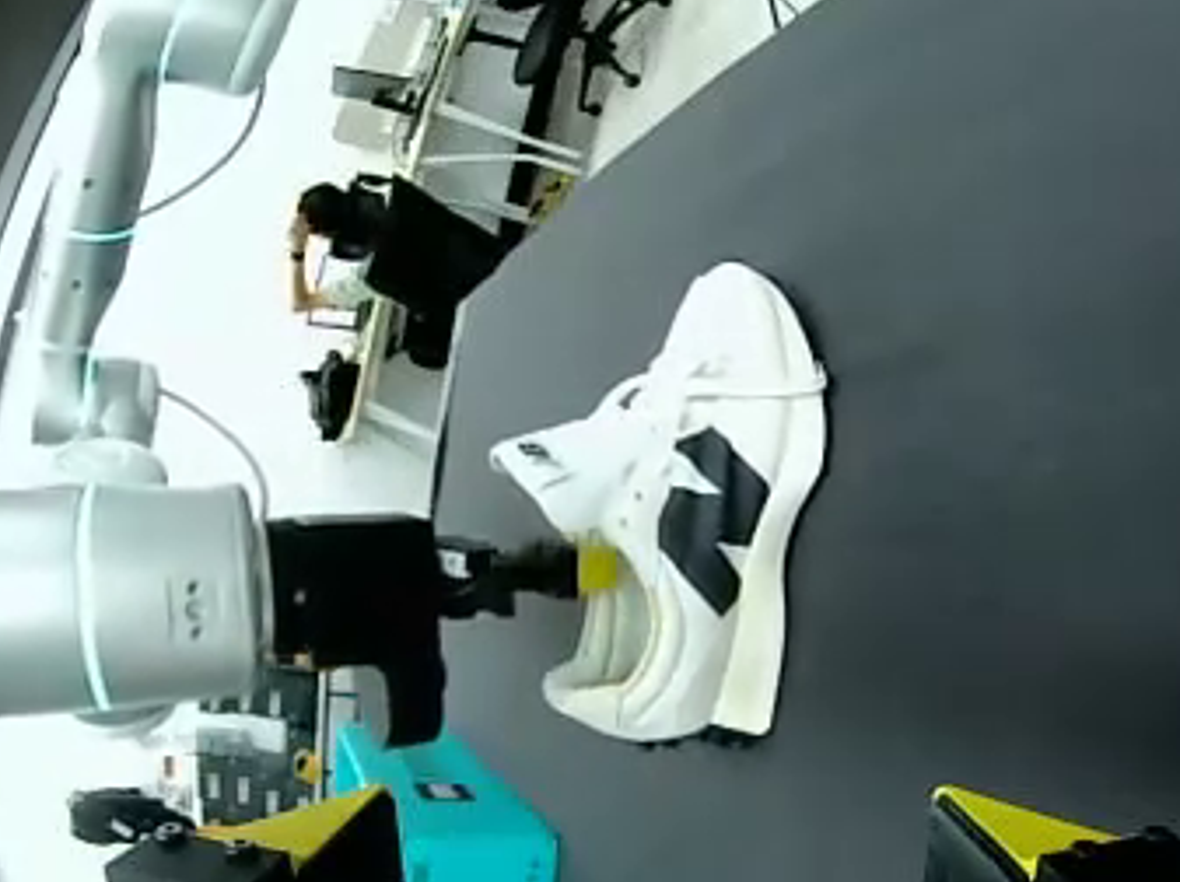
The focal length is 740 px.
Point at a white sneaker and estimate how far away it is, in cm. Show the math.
Pixel: (691, 470)
Opposite edges: (658, 355), (658, 740)
Size in pixels = 740 - 355 = 385 px
True size ≈ 21.7 cm
Distance = focal length * true size / size in pixels = 740 * 21.7 / 385 = 41.7 cm
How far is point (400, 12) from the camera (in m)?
3.164
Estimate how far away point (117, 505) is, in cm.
24.1
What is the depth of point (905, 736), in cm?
33.2
